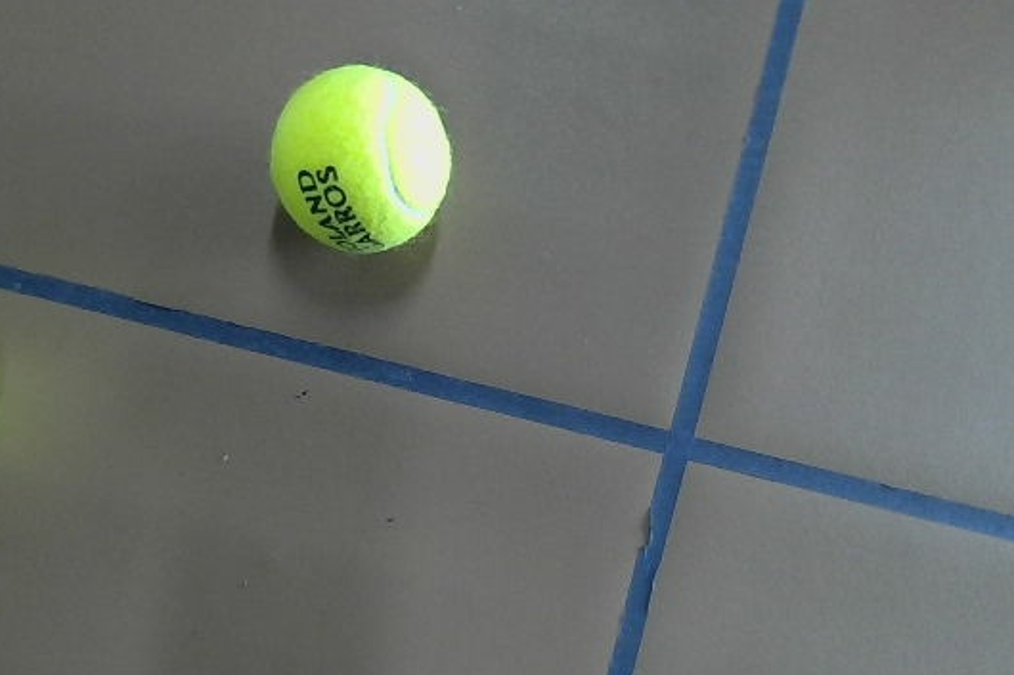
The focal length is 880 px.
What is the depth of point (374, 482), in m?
0.373
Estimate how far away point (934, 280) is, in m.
0.369
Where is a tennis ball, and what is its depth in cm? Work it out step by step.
Position in the image: (360, 165)
Opposite edges: (295, 93), (426, 224)
Size in the image = sqrt((426 - 295)^2 + (224 - 93)^2) = 185 px
Actual size ≈ 6.6 cm
Depth = focal length * actual size / size in the image = 880 * 6.6 / 185 = 31.4 cm
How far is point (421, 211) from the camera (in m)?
0.331
